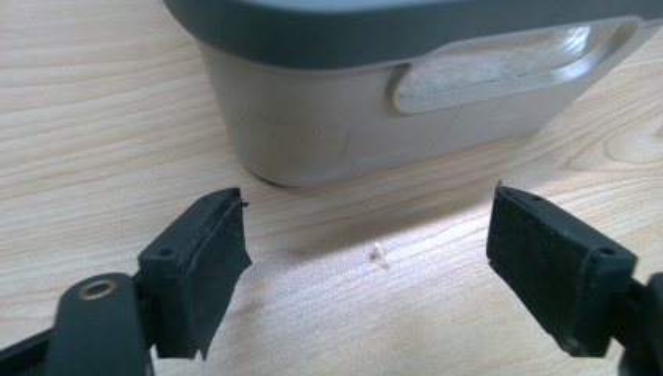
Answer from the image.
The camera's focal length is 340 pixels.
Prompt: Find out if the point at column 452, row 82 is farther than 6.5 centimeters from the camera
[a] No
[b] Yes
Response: b

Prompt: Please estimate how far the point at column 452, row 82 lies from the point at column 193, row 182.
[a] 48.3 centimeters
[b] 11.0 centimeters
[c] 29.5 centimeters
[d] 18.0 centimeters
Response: b

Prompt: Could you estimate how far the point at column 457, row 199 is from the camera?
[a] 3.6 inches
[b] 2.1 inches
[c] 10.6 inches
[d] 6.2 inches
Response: d

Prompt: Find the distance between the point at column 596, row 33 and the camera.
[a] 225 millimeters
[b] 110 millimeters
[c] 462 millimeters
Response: b

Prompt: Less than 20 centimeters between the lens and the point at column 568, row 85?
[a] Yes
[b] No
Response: a

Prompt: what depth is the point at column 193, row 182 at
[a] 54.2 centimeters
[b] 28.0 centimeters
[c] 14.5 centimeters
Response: c

